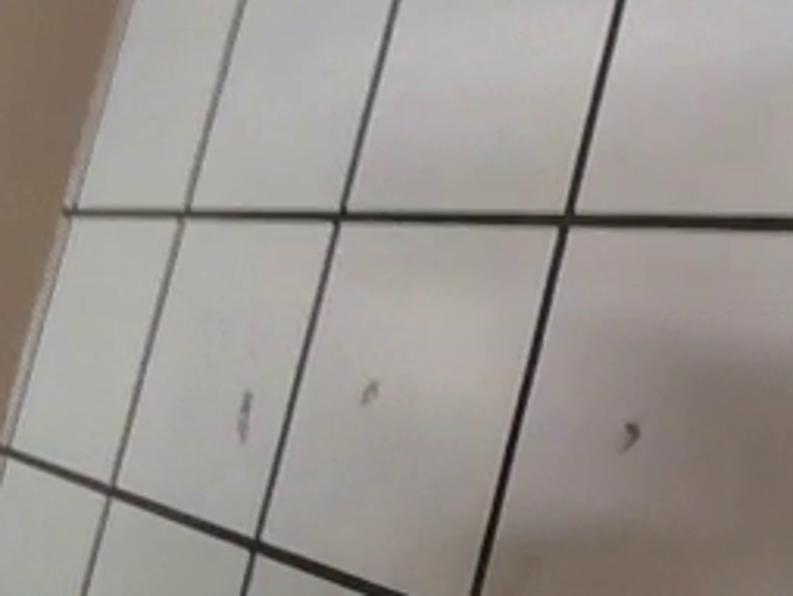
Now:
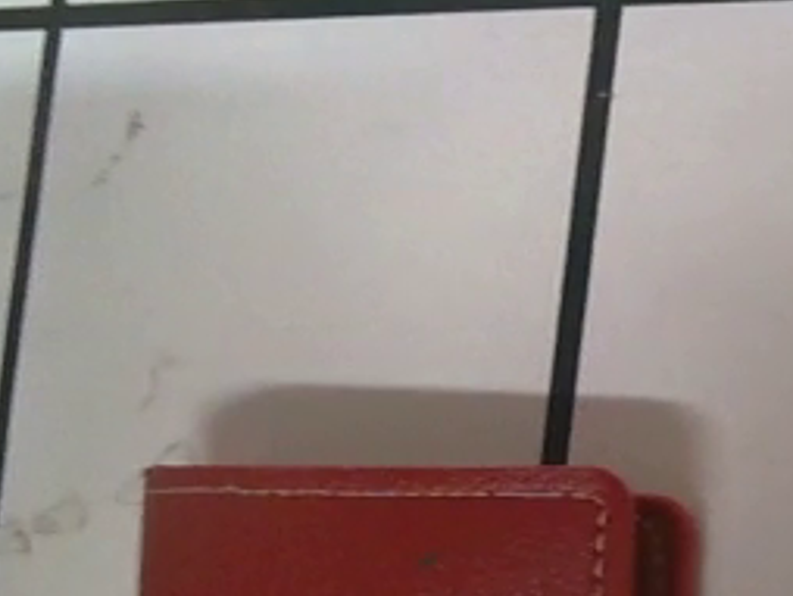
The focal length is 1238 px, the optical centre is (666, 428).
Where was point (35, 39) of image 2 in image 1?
out of view
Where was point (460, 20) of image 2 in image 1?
out of view
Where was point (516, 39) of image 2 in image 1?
out of view
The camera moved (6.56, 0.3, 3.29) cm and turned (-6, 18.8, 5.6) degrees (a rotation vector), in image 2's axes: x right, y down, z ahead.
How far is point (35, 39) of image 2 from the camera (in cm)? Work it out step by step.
Match in image 1: out of view, so can't triangulate
Depth ≈ 19.8 cm
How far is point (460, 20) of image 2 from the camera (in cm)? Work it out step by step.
Match in image 1: out of view, so can't triangulate
Depth ≈ 16.7 cm
